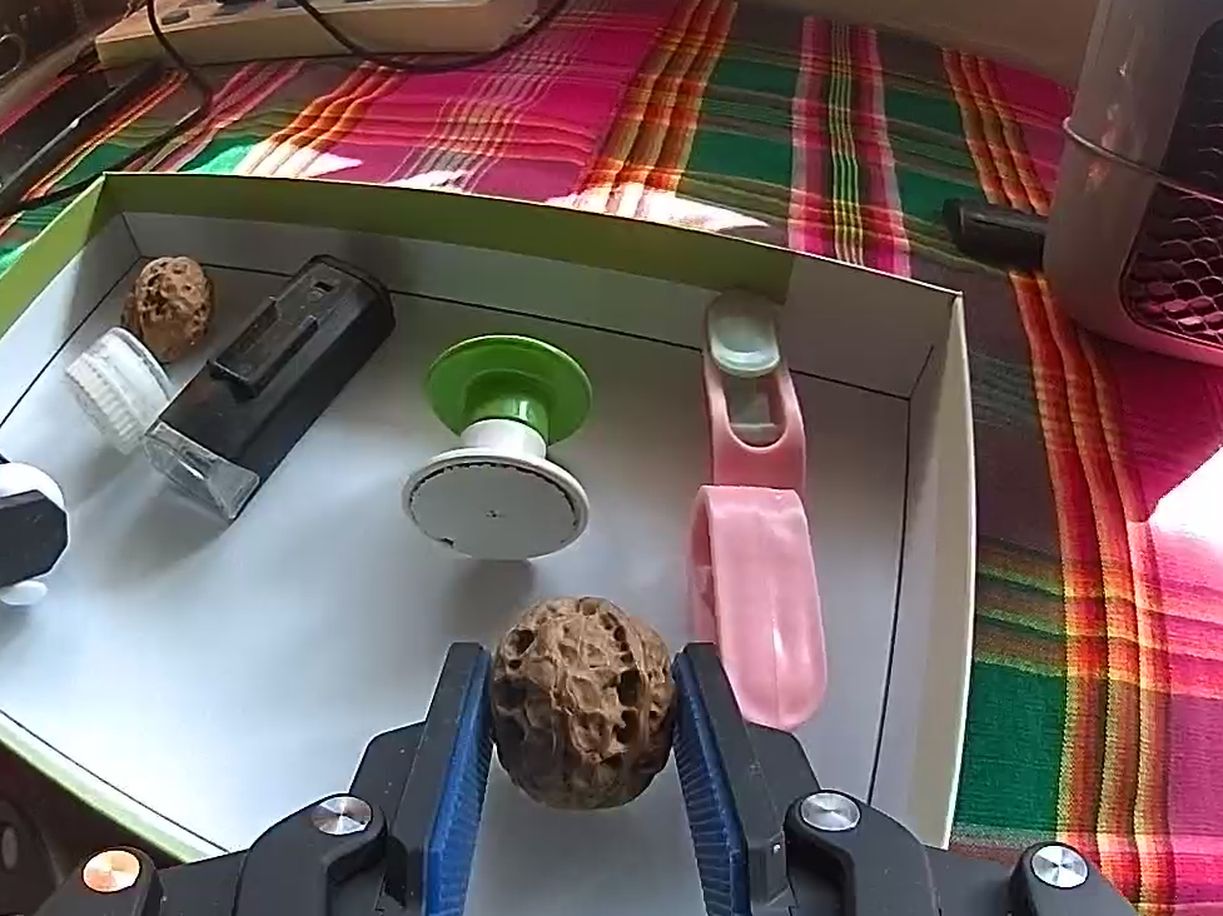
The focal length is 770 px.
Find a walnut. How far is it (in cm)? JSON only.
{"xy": [582, 693], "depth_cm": 10.4}
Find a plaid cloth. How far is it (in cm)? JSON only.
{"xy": [1181, 772], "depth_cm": 11.8}
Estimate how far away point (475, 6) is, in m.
0.29
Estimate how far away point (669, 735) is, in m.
0.11
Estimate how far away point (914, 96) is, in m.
0.29
